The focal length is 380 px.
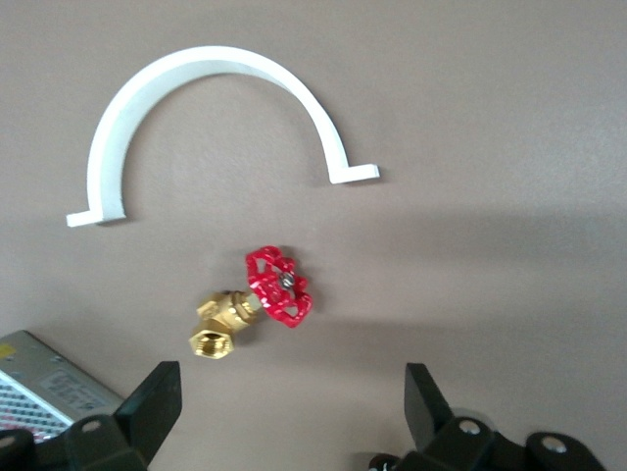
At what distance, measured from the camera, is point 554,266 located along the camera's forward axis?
230 millimetres

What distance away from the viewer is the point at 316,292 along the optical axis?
0.252 meters

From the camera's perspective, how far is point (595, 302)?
23.0 cm

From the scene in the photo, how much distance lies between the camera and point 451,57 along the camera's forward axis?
0.225m

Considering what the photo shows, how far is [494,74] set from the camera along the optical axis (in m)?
0.223

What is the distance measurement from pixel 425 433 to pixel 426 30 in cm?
21.6

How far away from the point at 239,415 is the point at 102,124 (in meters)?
0.215

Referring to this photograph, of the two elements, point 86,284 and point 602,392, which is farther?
point 86,284

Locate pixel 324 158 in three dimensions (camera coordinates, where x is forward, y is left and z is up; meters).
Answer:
(0.242, -0.005, 0.052)

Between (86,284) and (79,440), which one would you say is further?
(86,284)

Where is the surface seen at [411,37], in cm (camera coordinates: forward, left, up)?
(22.7, -5.7, 12.1)

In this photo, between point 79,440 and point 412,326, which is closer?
point 79,440

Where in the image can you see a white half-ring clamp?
(178,72)

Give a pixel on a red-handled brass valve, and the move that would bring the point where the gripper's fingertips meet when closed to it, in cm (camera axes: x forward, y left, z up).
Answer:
(258, 303), offset (6.2, 2.4, 2.4)

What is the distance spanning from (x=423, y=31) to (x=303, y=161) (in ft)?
0.346

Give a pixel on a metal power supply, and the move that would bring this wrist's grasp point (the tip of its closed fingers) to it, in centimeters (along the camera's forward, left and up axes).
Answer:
(44,398), offset (8.3, 16.8, -4.2)

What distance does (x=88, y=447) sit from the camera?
0.310 feet

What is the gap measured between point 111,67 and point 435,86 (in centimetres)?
21.3

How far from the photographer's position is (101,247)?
0.270m

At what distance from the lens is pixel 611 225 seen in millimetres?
224
